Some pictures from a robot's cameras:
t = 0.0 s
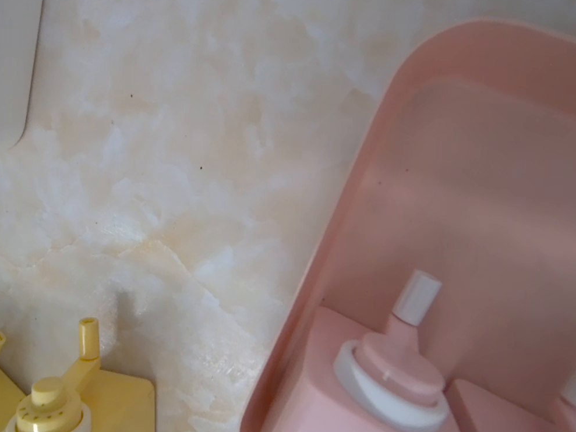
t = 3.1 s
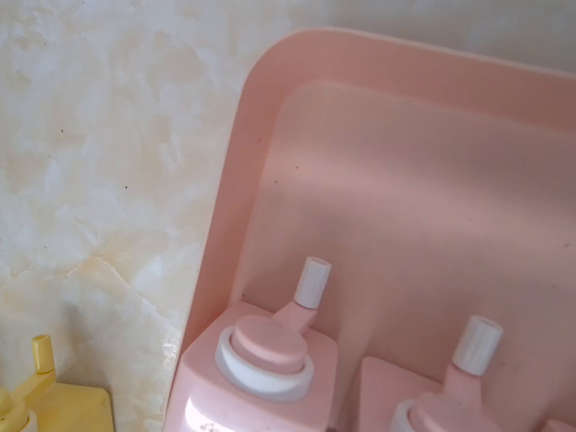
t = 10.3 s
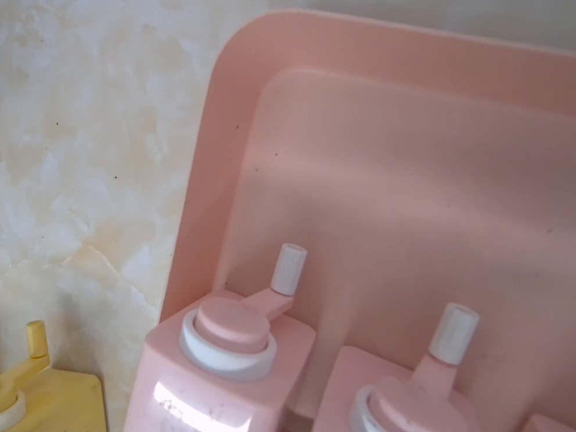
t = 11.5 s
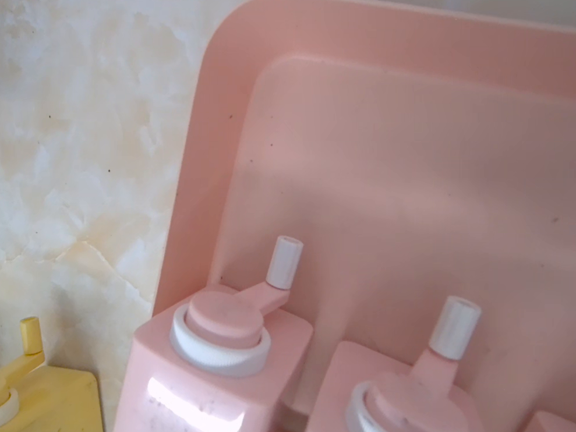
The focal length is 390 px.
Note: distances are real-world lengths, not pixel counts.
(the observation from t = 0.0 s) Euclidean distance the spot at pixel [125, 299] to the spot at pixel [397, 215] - 14.8 cm
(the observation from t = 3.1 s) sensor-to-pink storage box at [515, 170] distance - 17.7 cm
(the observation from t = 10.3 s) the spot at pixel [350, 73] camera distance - 17.8 cm
